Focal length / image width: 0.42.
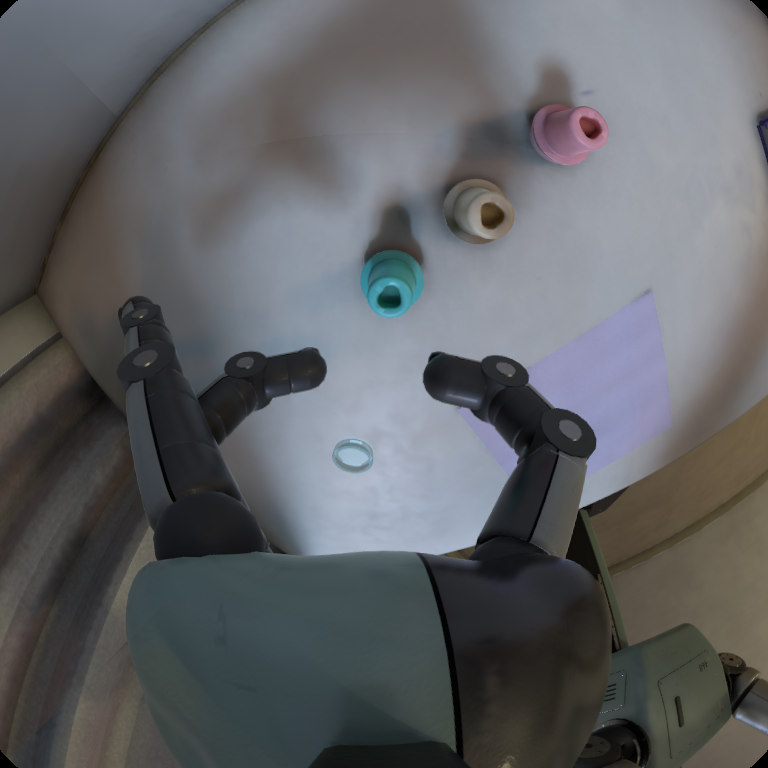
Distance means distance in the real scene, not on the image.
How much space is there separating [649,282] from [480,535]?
0.197 metres

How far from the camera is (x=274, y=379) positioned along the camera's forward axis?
0.107m

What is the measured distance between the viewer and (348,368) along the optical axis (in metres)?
0.201

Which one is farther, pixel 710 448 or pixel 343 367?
pixel 710 448

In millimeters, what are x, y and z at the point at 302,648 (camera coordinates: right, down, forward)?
(-8, 25, 23)

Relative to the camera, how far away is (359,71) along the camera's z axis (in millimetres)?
104

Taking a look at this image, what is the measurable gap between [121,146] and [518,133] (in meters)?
0.240

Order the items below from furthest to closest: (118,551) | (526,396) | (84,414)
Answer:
(84,414) > (118,551) > (526,396)

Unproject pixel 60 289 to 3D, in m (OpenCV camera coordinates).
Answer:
(-0.288, -0.084, 0.171)

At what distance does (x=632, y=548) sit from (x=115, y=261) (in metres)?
2.574

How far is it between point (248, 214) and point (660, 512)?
7.100 ft

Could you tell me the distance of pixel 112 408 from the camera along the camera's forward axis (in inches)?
10.93

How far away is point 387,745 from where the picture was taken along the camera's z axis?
0.048 feet

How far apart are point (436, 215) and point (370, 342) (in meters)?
0.083

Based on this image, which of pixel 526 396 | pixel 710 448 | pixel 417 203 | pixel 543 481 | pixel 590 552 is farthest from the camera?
pixel 710 448

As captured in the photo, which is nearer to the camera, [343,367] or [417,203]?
[417,203]

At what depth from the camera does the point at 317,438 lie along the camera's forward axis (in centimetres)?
23.7

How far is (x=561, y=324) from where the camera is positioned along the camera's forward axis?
6.83 inches

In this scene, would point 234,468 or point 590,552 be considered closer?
point 234,468

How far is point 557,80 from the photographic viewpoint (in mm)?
94

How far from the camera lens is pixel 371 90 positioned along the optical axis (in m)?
0.110

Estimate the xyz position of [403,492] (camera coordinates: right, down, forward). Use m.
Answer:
(0.017, 0.095, 0.268)

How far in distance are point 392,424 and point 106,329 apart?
0.249 meters
